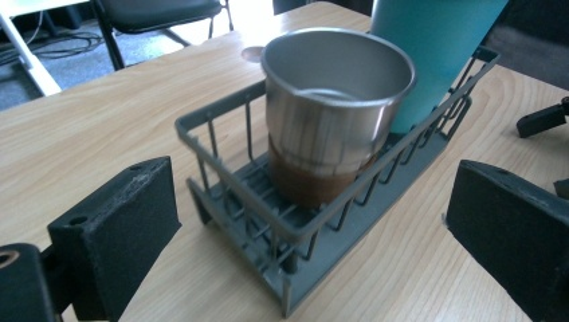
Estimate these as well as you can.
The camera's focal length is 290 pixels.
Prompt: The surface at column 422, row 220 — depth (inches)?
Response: 9 in or so.

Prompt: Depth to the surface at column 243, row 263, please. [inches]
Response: The camera is 8 in from the surface at column 243, row 263.

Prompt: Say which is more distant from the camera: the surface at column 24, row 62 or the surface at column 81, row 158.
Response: I think the surface at column 24, row 62.

